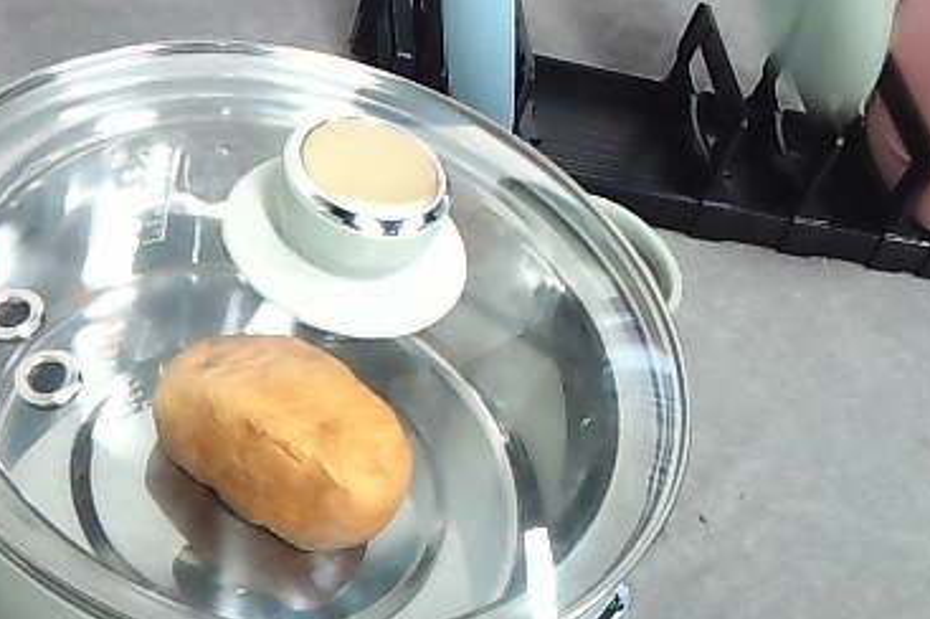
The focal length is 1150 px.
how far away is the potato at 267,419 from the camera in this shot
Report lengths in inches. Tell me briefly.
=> The distance from the camera to the potato at 267,419 is 14.5 inches.
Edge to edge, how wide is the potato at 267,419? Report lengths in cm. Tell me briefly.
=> The width across the potato at 267,419 works out to 6.1 centimeters.
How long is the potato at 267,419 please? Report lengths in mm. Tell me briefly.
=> The estimate for the length of the potato at 267,419 is 89 millimeters.
